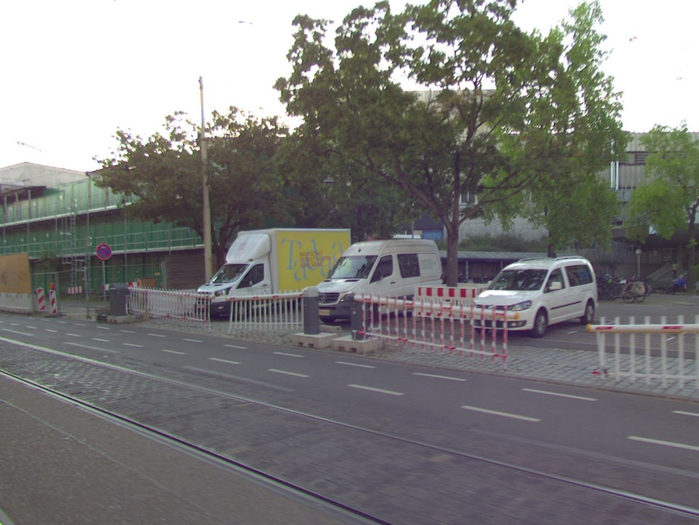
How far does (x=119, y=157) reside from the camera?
2387cm

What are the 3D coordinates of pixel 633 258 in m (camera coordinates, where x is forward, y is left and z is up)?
(46.92, -25.93, 0.40)

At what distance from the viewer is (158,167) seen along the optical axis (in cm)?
2224

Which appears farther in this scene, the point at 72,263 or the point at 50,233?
the point at 50,233

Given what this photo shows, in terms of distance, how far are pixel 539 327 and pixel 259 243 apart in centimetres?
1184

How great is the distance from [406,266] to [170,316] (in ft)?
25.7

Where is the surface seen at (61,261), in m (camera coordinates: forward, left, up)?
(41.02, 21.02, 0.05)

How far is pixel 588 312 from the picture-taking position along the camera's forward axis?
1423cm

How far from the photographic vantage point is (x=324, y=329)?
13.0 metres

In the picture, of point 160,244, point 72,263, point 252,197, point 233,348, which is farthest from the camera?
point 72,263

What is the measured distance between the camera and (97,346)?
13210 millimetres

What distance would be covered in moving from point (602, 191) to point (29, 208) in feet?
148

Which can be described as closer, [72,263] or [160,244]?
[160,244]

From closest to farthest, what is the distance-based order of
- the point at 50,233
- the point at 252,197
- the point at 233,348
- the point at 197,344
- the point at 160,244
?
1. the point at 233,348
2. the point at 197,344
3. the point at 252,197
4. the point at 160,244
5. the point at 50,233

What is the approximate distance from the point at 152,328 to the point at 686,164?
32154 millimetres

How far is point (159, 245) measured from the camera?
34.5m

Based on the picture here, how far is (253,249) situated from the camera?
2067cm

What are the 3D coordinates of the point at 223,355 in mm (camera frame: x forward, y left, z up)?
(11304, 2603, -1883)

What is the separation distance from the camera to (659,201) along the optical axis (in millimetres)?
30424

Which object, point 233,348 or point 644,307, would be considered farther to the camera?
point 644,307

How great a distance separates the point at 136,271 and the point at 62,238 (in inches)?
428

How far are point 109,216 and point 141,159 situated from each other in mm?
17721

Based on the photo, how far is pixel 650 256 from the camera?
156 feet
